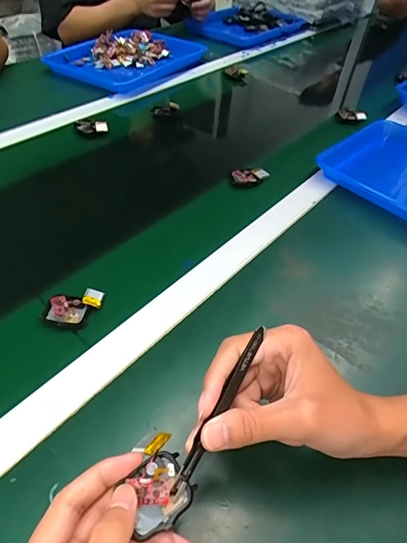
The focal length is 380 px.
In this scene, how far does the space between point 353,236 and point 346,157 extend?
0.195 metres

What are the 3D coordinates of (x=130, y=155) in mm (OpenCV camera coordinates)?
(-230, -364, 1195)

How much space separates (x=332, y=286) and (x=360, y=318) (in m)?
0.051

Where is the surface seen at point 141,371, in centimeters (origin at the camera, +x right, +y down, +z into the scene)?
(-5.7, 9.3, 35.1)

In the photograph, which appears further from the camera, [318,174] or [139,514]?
[318,174]

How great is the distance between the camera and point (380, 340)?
1.307 feet

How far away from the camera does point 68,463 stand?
0.296 meters

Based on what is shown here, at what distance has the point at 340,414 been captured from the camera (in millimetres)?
240

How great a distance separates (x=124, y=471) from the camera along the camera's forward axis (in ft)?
0.774

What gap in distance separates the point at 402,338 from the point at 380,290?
0.067 metres

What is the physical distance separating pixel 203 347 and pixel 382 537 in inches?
8.03

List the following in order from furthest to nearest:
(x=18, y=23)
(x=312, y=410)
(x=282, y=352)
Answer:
(x=18, y=23) > (x=282, y=352) > (x=312, y=410)

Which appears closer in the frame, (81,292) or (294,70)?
(81,292)

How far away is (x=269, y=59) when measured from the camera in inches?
50.23

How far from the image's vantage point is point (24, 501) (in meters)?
0.277

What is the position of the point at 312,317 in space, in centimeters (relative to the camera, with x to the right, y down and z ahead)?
(11.8, 5.0, 41.2)

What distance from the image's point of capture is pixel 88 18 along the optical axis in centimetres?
100.7

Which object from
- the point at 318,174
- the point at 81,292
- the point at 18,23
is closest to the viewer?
the point at 81,292

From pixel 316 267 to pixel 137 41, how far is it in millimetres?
813

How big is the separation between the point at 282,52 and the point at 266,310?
1.102 meters

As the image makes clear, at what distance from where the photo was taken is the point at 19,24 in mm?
1863

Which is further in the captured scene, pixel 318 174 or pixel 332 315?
pixel 318 174

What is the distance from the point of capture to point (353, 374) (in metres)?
0.373
